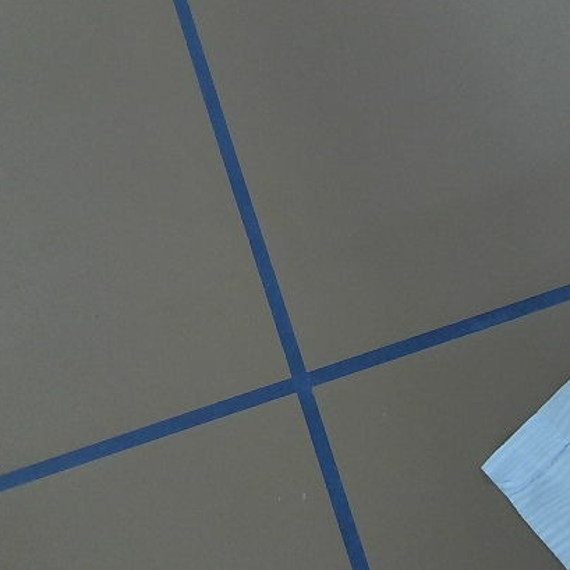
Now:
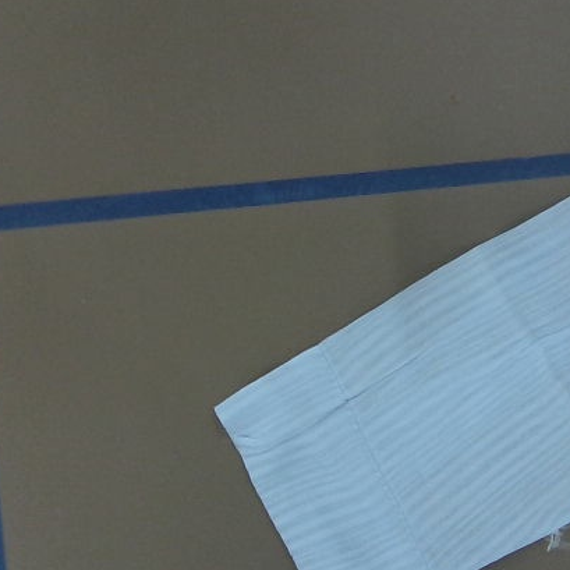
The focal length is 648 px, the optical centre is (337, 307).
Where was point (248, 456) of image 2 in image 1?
[512, 494]
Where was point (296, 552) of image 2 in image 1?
[560, 554]
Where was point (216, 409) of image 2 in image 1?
[483, 467]
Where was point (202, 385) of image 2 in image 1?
[470, 453]
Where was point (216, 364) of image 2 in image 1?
[475, 438]
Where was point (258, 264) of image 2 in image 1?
[485, 368]
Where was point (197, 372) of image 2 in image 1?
[464, 446]
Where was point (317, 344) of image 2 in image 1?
[536, 412]
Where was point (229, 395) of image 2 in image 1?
[488, 456]
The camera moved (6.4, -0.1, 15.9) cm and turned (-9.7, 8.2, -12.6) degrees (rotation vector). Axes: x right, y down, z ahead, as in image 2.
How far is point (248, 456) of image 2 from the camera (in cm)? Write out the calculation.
Match in image 1: (512, 494)
Lens distortion: small
With the camera's turn undone = (512, 494) rotated by (9.7, -8.2, 12.6) degrees = (381, 399)
Shift in x = 381 − 248 = 133 px
Pixels from centre = 381 − 337 = 44 px
Depth = (focal length × move right − pixels from centre × move ahead) ÷ shift = (648 × 6.4 − 44 × 15.9) ÷ 133 = (4147.2 − 699.6) ÷ 133 = 3447.6 ÷ 133 = 25.9 cm
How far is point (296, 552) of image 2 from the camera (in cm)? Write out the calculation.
Match in image 1: (560, 554)
Lens distortion: small
With the camera's turn undone = (560, 554) rotated by (9.7, -8.2, 12.6) degrees = (410, 459)
Shift in x = 410 − 296 = 114 px
Pixels from centre = 410 − 337 = 73 px
Depth = (focal length × move right − pixels from centre × move ahead) ÷ shift = (648 × 6.4 − 73 × 15.9) ÷ 114 = (4147.2 − 1160.7) ÷ 114 = 2986.5 ÷ 114 = 26.2 cm
